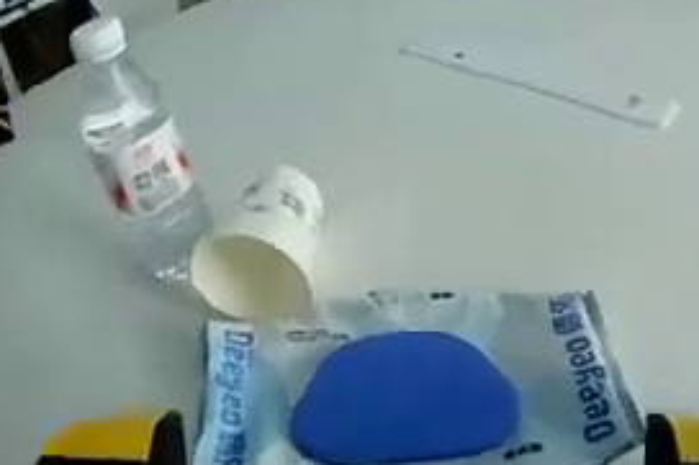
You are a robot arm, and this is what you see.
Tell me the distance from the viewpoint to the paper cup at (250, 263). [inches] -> Maybe 12.1 in.
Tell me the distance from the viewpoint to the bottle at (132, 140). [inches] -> Maybe 11.3 in.
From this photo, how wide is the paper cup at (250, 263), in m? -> Probably around 0.065 m.
